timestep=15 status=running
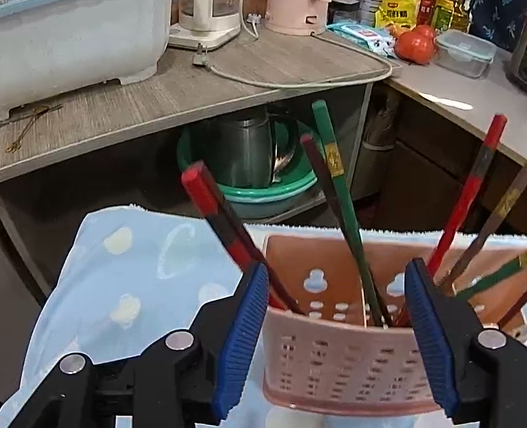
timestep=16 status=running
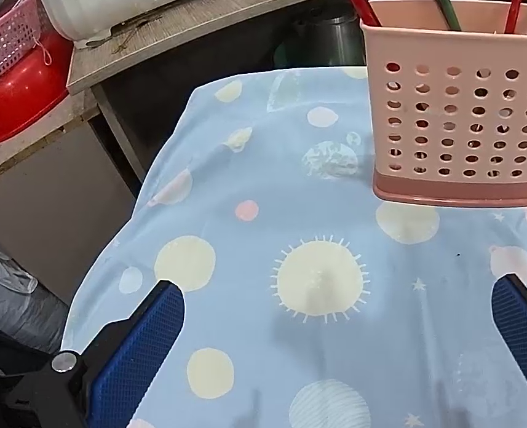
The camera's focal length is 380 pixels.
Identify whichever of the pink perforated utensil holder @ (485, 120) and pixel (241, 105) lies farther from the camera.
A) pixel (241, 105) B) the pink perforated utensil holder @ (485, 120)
A
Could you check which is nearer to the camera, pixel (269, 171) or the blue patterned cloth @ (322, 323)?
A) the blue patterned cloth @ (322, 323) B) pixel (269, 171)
A
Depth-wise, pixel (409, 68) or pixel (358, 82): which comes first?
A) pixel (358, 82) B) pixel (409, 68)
B
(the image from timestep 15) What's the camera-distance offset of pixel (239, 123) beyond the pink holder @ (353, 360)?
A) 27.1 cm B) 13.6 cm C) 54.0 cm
C
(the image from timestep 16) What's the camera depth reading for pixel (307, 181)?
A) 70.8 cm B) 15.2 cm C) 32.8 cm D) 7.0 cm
C
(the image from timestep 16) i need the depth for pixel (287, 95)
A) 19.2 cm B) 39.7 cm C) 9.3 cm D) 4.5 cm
B
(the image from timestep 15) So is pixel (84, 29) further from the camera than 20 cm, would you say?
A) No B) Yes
B
